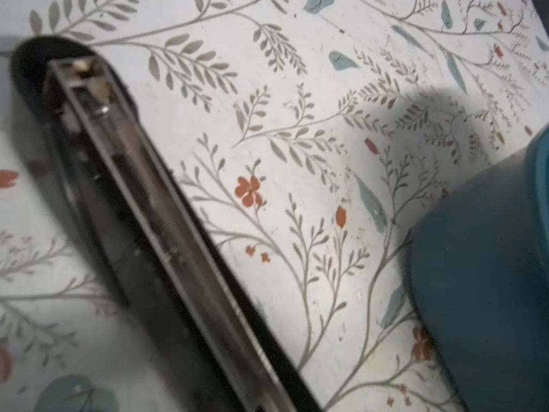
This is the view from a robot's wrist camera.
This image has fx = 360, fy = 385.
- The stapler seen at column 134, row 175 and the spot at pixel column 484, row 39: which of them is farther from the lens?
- The more distant is the spot at pixel column 484, row 39.
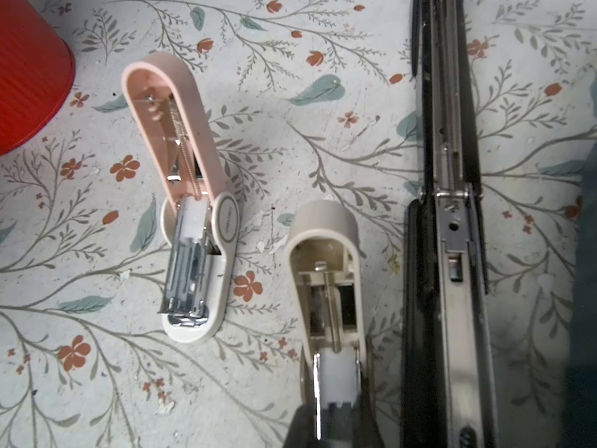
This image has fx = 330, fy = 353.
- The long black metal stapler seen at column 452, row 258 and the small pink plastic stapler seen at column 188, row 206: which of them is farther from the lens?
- The more distant is the small pink plastic stapler.
